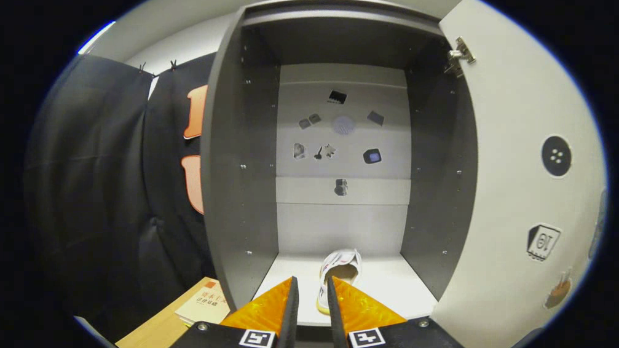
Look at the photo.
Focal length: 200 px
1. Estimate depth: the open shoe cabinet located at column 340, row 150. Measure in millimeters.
Approx. 523 millimeters
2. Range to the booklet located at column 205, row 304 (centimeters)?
Approx. 44.4 centimeters
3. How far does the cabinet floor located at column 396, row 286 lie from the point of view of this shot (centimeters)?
Approx. 32.3 centimeters
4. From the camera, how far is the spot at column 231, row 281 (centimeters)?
Approx. 23.9 centimeters
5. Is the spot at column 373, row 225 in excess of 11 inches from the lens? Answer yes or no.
Yes
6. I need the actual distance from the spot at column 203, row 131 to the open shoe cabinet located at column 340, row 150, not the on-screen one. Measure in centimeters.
Approx. 37.4 centimeters
